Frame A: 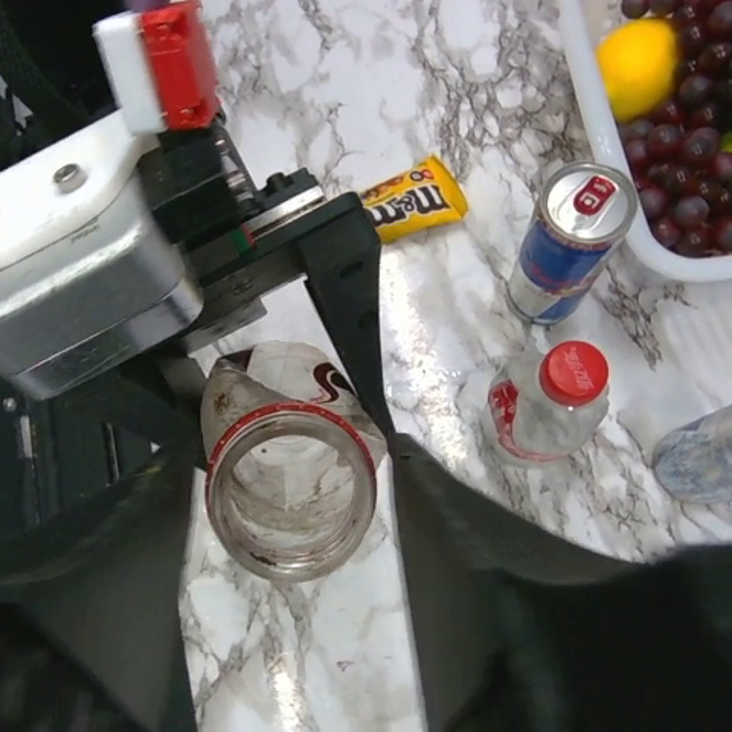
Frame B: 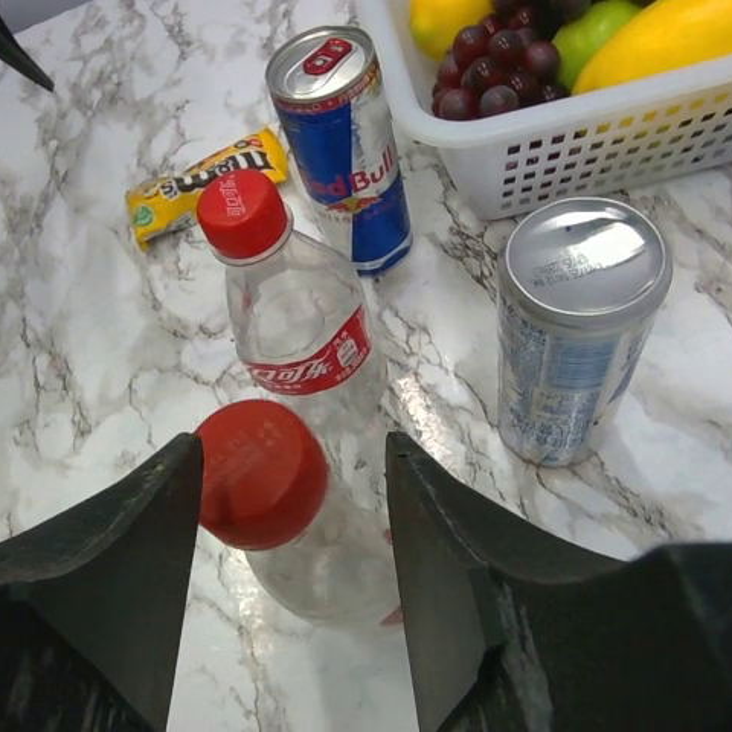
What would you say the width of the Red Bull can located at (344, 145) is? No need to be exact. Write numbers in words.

five centimetres

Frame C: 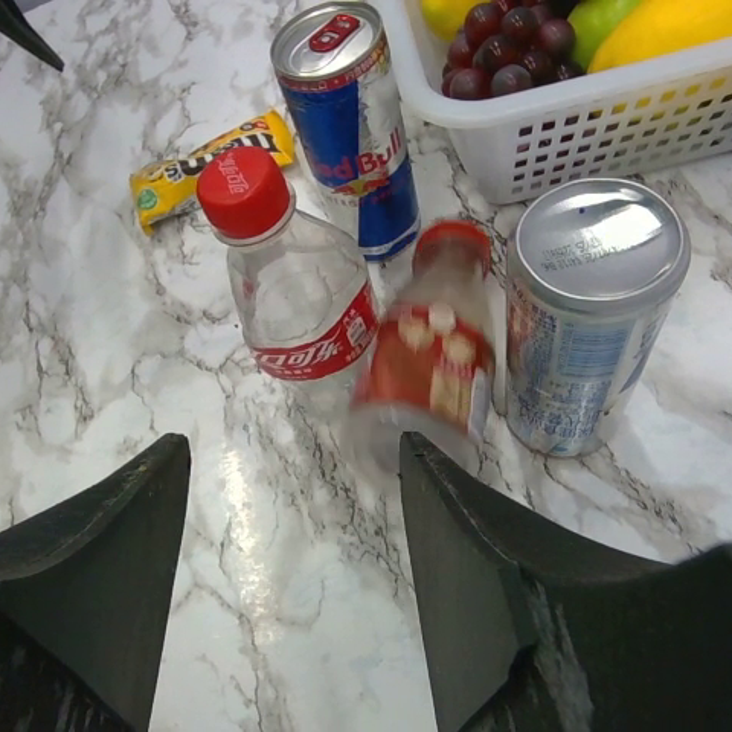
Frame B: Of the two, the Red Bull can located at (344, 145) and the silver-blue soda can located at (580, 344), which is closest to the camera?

the silver-blue soda can

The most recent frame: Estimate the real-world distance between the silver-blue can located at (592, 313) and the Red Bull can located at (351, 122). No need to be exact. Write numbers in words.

fifteen centimetres

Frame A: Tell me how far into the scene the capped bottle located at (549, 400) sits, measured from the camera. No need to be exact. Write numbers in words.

thirty centimetres

